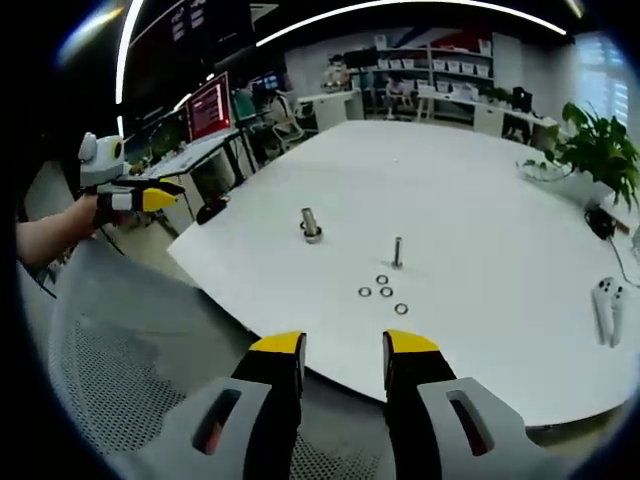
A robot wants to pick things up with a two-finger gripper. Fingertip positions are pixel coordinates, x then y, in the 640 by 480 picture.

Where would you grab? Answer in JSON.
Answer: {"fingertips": [[300, 229], [320, 218]]}

